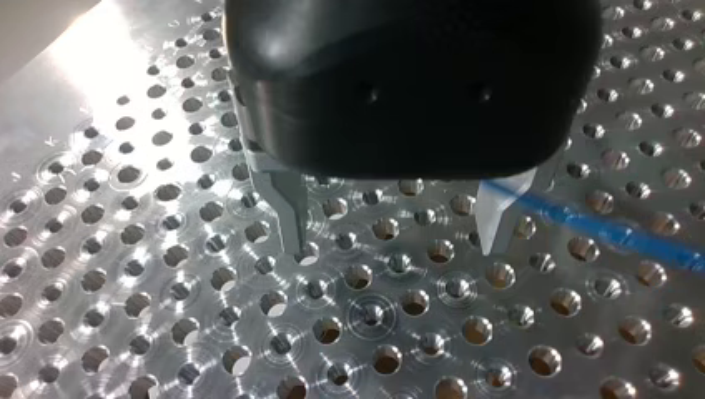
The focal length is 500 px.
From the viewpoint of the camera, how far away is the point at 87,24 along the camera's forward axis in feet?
0.82

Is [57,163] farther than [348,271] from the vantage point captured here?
Yes

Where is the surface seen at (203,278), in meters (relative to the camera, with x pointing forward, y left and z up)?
(0.169, 0.052, -0.021)

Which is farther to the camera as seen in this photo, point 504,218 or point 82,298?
point 82,298

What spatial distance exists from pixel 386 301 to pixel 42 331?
11.2 cm

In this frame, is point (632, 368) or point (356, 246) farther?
point (356, 246)

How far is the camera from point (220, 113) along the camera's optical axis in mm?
209

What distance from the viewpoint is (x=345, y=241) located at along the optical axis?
0.565 ft

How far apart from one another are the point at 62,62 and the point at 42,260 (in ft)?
0.35

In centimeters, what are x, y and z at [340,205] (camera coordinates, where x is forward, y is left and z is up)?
(18.1, 0.7, 0.4)

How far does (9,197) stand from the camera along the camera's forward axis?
0.20 metres

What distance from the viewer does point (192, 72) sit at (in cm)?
22.4

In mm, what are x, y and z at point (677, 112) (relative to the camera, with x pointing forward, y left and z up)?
(188, -118, 38)

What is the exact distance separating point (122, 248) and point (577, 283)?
6.01 inches

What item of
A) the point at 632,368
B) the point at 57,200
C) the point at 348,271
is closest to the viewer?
the point at 632,368

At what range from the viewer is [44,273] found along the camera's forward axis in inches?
6.91

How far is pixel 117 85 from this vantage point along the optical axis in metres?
0.22

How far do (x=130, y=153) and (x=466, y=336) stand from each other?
14.6cm

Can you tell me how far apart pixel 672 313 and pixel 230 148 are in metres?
0.16

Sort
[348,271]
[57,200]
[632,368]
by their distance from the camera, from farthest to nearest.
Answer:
[57,200], [348,271], [632,368]

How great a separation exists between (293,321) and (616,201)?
0.374ft

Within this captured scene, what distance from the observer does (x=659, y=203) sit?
16.9cm

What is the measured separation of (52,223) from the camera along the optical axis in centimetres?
18.7
